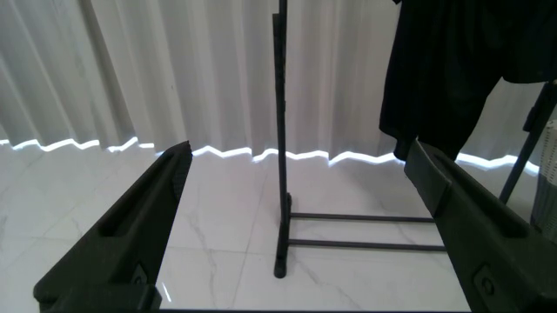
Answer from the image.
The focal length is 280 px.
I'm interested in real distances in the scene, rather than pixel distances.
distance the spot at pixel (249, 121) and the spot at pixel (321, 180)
49.7 centimeters

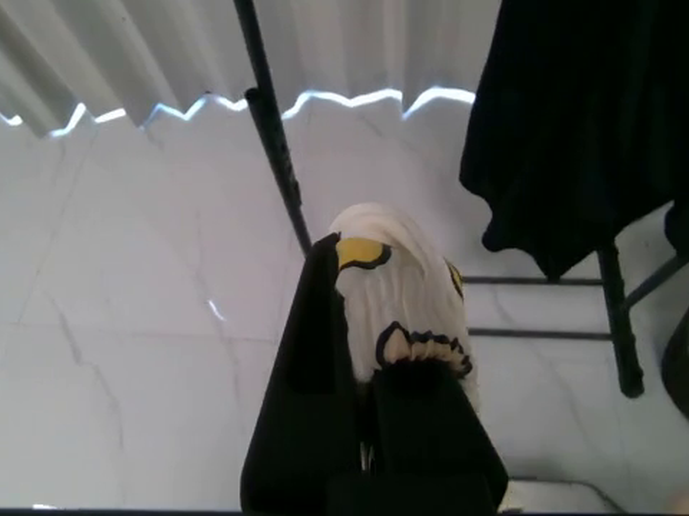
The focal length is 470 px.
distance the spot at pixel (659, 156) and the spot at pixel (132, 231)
129.0 centimeters

